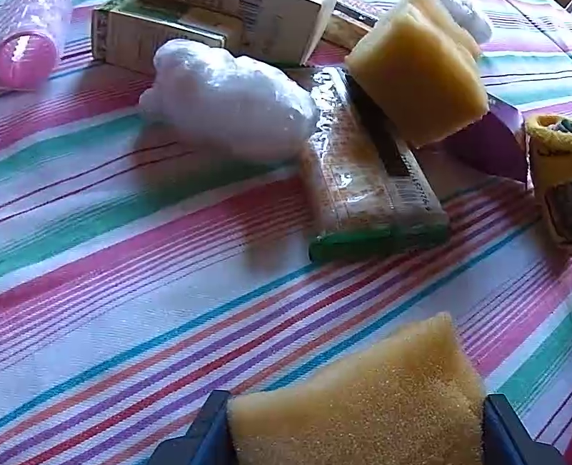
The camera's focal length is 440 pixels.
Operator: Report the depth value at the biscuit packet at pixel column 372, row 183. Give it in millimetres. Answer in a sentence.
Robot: From where the picture was taken, the biscuit packet at pixel column 372, row 183 is about 166 mm away.
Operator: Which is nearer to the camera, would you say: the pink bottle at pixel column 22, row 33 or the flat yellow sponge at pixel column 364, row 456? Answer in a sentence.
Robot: Looking at the pink bottle at pixel column 22, row 33 and the flat yellow sponge at pixel column 364, row 456, what sits nearer the lens is the flat yellow sponge.
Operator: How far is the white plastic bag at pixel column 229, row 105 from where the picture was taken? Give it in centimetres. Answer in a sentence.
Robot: Looking through the camera, the white plastic bag at pixel column 229, row 105 is about 15.3 cm away.
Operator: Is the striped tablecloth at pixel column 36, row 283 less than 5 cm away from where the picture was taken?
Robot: No
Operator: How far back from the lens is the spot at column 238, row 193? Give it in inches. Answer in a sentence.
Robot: The range from the camera to the spot at column 238, row 193 is 6.8 in.
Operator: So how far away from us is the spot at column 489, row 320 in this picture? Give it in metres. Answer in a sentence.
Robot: The spot at column 489, row 320 lies at roughly 0.163 m from the camera.
